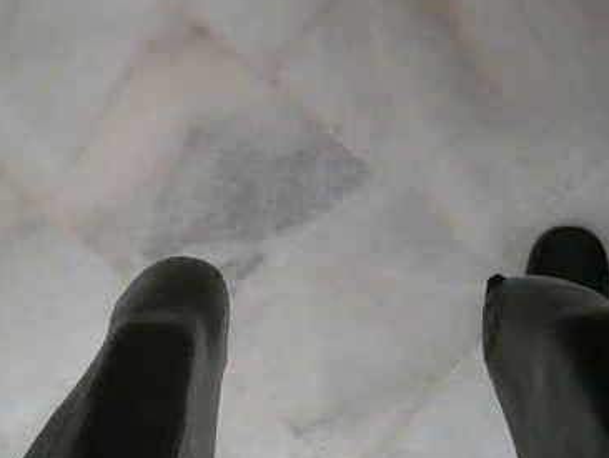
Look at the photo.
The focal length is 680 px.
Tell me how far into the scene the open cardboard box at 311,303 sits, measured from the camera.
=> This photo doesn't show any open cardboard box.
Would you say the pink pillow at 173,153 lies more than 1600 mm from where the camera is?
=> I don't see the pink pillow anywhere in the frame.
What's the depth of pixel 443,327 in this frame?
=> 658 mm.
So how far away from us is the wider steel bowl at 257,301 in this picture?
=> I can't find the wider steel bowl in this picture.
